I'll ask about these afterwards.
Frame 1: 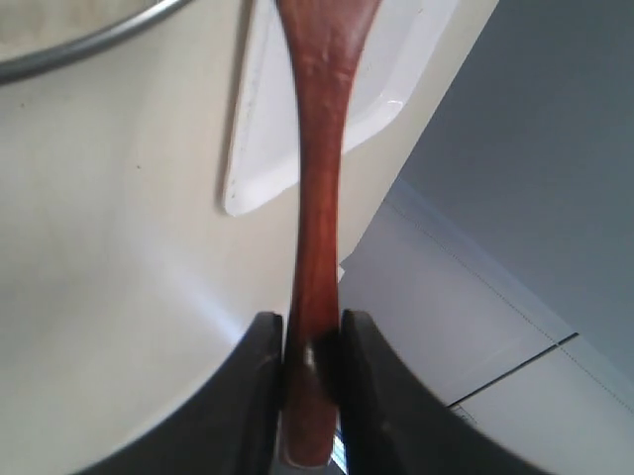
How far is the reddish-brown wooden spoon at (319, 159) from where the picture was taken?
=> 0.099 m
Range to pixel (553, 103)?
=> 0.686 m
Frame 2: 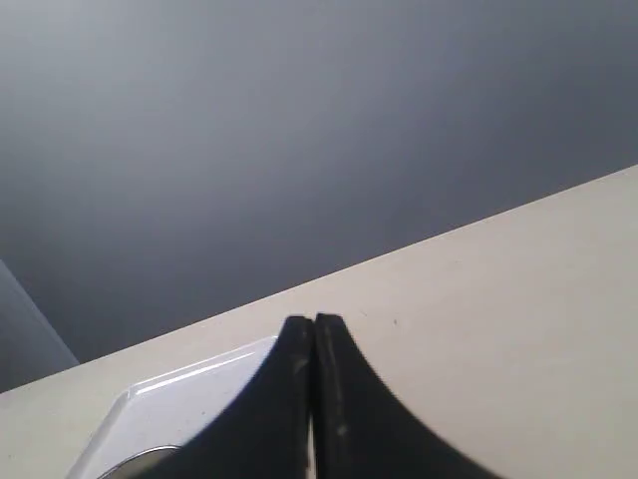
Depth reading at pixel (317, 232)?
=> 0.969 m
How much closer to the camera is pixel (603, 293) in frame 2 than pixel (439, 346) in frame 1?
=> 0.707 m
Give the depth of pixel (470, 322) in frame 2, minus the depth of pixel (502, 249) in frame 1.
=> -0.393 m
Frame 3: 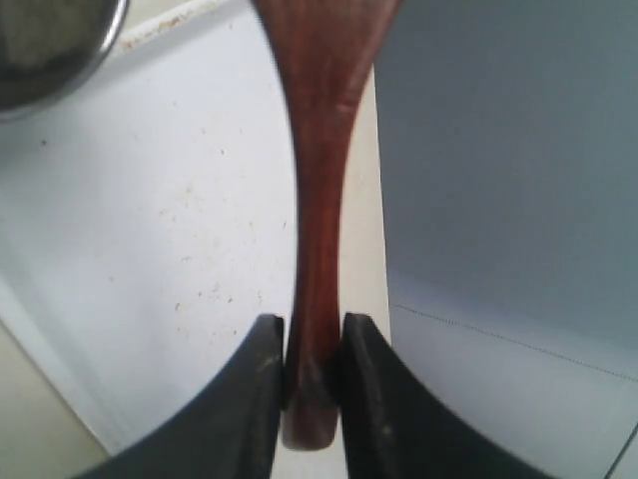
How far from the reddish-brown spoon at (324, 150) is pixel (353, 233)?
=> 0.354 m
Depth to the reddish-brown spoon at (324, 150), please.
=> 0.085 m
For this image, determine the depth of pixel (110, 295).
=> 0.210 m
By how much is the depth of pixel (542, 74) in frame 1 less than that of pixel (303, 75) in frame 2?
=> 0.191 m
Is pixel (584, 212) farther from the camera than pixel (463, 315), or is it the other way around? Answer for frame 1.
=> pixel (463, 315)
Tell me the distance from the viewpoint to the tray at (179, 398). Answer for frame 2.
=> 0.604 m
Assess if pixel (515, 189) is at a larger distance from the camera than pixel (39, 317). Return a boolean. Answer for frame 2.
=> false
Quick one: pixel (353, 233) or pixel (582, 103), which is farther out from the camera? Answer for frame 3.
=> pixel (582, 103)
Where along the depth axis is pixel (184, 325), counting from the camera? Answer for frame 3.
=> 0.257 m
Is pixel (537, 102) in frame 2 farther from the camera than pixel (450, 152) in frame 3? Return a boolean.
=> true
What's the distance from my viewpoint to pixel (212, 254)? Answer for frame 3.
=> 0.262 m
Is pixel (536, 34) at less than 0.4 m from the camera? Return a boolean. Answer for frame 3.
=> false
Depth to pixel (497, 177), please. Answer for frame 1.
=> 0.807 m
